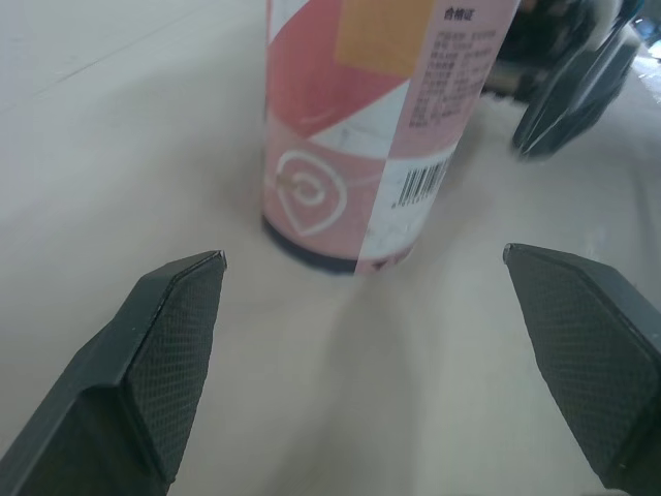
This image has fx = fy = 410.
is pixel (584, 440) closer than 4 inches to the camera
Write 1 for yes and 0 for no.
=> 1
depth of pixel (609, 24)
Don't use digits.
=> six inches
Between pixel (272, 181) and pixel (155, 452), what's closest to the camera?
=> pixel (155, 452)
Which is more close to camera, pixel (557, 25) or pixel (370, 43)?
=> pixel (370, 43)
Depth to pixel (320, 104), please. Don't use digits.
=> five inches
